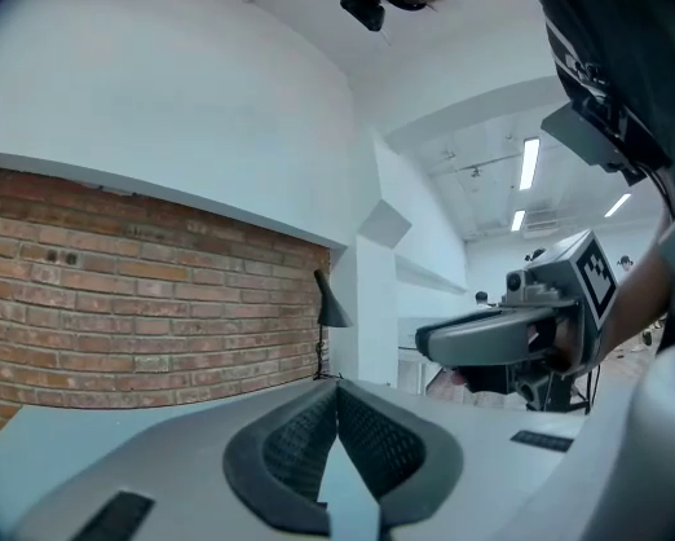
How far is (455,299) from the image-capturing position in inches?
160.30

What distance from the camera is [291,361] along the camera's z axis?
2.630ft

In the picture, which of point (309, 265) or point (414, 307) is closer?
point (309, 265)

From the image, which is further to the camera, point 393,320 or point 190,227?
point 393,320

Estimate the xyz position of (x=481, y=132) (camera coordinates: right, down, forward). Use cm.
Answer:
(175.0, -170.9, 182.3)

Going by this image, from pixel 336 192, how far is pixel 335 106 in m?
0.683

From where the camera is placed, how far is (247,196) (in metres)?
0.605

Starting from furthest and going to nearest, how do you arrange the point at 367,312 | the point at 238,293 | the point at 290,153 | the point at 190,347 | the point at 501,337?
the point at 367,312 > the point at 290,153 > the point at 238,293 > the point at 190,347 > the point at 501,337

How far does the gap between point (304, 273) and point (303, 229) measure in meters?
0.234

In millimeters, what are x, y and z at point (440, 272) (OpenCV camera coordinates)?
(1327, 14, 2365)

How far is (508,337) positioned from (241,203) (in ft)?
2.274

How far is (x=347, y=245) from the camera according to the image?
97.5 centimetres

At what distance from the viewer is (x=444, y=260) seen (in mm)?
2642

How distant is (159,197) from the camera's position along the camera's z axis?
1.486 feet

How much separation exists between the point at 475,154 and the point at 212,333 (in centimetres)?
335.3

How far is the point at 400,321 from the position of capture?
1.465 metres

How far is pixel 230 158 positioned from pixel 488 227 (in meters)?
5.907

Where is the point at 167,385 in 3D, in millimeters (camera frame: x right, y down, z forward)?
(-534, 351, 435)

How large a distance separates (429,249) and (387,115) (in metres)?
1.471

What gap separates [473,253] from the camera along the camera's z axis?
17.320 ft

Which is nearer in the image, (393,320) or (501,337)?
(501,337)

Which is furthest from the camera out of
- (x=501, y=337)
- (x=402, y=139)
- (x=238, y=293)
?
(x=402, y=139)

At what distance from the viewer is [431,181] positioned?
278.1 centimetres
